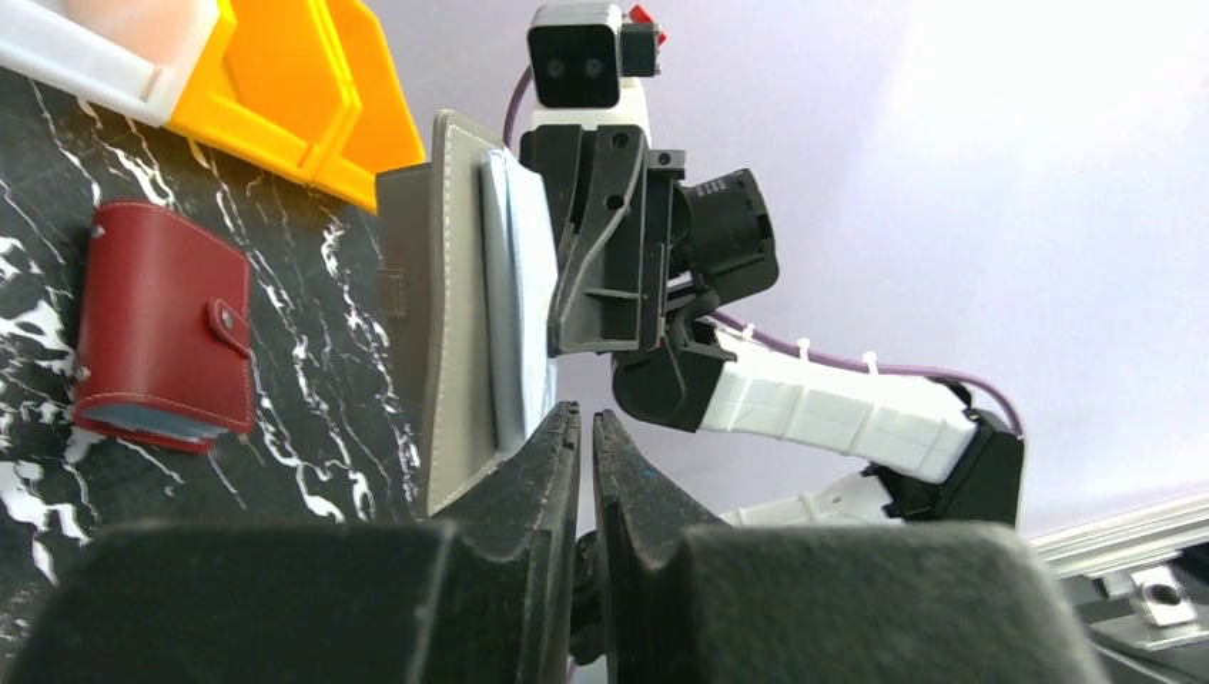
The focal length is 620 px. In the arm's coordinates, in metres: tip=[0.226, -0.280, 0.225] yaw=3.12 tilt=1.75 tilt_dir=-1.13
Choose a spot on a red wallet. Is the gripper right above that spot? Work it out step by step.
Red wallet: pixel (166, 328)
Where the gripper would land: (457, 467)
Gap right in the picture ≈ -0.052 m
Gap up in the picture ≈ 0.122 m
Picture right, in the arm's axes = (cos(yaw), sin(yaw)) = (cos(3.12), sin(3.12)) = (-1.000, 0.022)
Picture up, in the arm's axes = (-sin(yaw), cos(yaw)) = (-0.022, -1.000)
Move = gap right × picture right + gap up × picture up = -0.052 × (-1.000, 0.022) + 0.122 × (-0.022, -1.000) = (0.049, -0.123) m
Goal = tip + move = (0.226, -0.280) + (0.049, -0.123) = (0.275, -0.403) m
Distance to move = √(0.049² + (-0.123)²) = 0.132 m
Lined up (within 0.02 m)? 0.132 ≥ 0.02, so no
